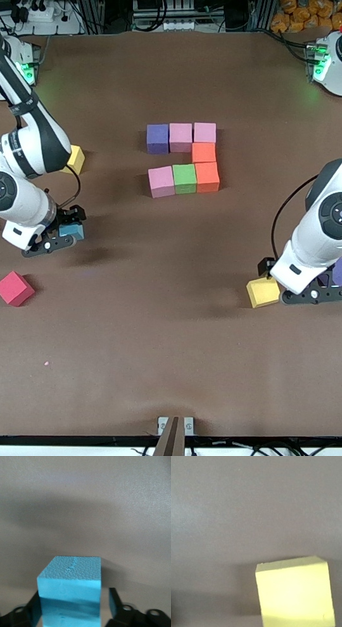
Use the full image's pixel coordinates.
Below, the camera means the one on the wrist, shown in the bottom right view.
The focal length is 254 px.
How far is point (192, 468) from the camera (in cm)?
26.9
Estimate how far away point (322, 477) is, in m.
0.27
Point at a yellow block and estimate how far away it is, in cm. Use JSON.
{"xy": [295, 596], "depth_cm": 22.2}
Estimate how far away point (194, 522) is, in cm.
27.5
